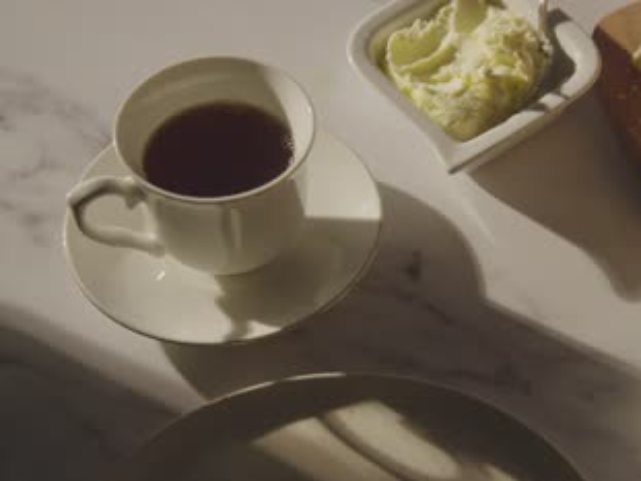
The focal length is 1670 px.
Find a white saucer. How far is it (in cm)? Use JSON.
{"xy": [242, 294], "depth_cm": 70.7}
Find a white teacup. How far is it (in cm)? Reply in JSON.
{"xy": [205, 215], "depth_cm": 66.8}
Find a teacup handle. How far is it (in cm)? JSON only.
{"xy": [112, 230], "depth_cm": 69.0}
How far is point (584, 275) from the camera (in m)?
0.740
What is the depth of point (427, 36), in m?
0.782
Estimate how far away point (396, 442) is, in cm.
66.3
